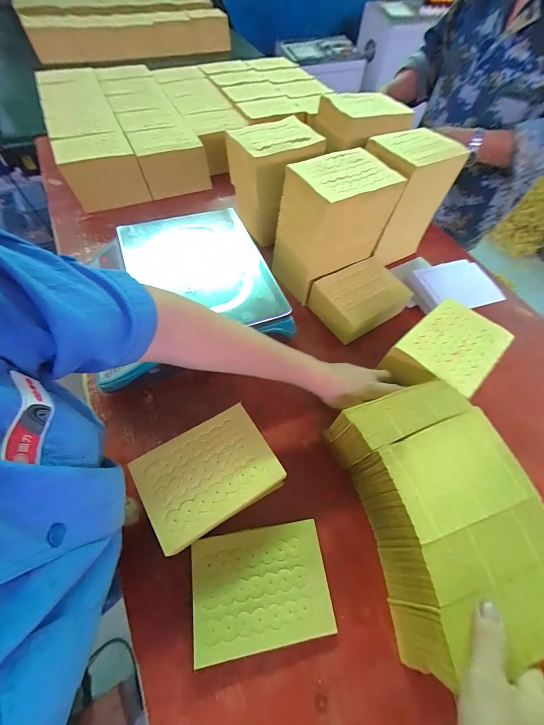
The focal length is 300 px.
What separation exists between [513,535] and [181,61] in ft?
5.176

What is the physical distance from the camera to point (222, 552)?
0.372m

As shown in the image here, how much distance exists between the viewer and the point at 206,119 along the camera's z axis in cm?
80.6

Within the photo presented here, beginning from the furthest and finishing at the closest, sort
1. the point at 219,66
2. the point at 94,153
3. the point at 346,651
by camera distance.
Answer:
1. the point at 219,66
2. the point at 94,153
3. the point at 346,651

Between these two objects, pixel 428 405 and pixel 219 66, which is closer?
pixel 428 405

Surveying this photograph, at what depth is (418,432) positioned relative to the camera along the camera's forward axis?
0.367 meters

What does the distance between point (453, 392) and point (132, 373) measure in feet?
1.506

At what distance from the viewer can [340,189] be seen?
1.502ft

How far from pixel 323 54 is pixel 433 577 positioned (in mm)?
2646

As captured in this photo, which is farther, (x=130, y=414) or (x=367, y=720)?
(x=130, y=414)

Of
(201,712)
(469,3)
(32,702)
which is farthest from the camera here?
(469,3)

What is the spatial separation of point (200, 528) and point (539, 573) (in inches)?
13.98

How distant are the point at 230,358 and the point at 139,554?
10.65 inches

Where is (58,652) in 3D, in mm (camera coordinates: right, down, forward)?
(-155, 211, 215)

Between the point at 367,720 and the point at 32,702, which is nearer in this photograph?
the point at 32,702

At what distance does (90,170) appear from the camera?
25.69 inches

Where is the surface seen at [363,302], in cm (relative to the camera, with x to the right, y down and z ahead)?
(17.2, -11.2, 55.3)

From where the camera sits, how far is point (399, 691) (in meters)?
0.334

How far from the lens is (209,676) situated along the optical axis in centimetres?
32.1

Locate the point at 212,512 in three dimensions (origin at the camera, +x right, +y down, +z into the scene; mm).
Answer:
(-70, 177, 348)

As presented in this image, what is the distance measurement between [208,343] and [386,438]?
0.799 feet

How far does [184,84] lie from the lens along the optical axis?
0.886m

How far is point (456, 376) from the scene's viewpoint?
16.59 inches
